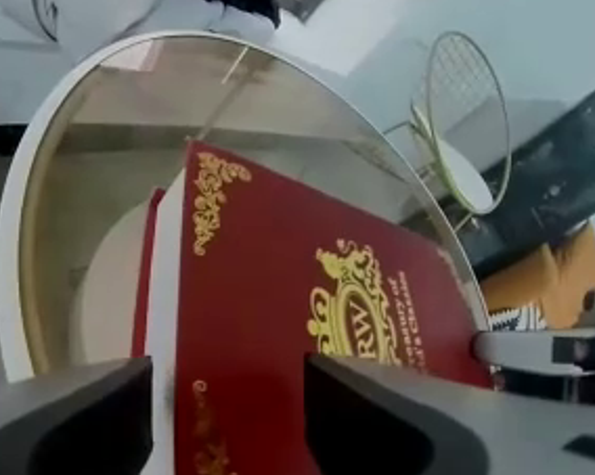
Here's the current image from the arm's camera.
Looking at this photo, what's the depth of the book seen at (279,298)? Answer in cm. Depth: 13.8 cm.
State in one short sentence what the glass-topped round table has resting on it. A thick red book with gold decorations is on the round glass table.
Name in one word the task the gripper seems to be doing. Grasping
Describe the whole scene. A gripper with dark fingertips is positioned close to a red, gold-decorated book on a round glass table with a pale rim. Behind the table is a chair with a round, mesh-like back, near a light-coloured wall. Something orange and a dark surface are visible at the right.
